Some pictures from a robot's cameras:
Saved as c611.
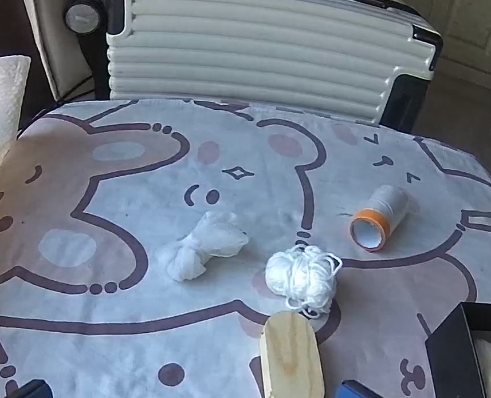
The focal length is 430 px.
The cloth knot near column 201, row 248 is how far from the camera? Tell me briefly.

About 38.1 cm from the camera.

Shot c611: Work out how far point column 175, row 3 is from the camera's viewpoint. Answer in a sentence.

I'd say 52.7 cm.

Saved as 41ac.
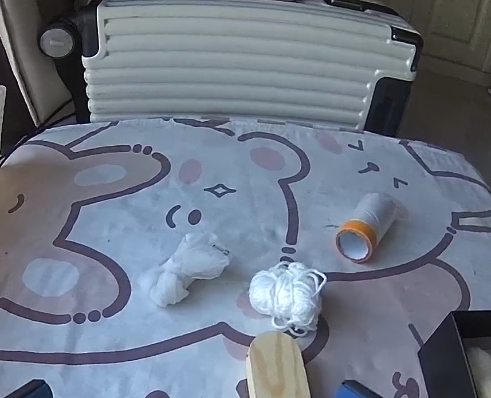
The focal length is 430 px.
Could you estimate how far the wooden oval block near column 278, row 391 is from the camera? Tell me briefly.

29.9 cm or so.

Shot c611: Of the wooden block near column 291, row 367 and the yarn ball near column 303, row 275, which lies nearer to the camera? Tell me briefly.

the wooden block

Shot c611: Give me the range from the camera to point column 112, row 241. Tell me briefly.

Looks like 41.5 cm.

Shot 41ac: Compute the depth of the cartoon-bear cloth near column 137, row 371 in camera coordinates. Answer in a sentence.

That's 32.4 cm.

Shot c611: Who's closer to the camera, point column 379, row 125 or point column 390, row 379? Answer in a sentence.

Point column 390, row 379 is the nearer one.

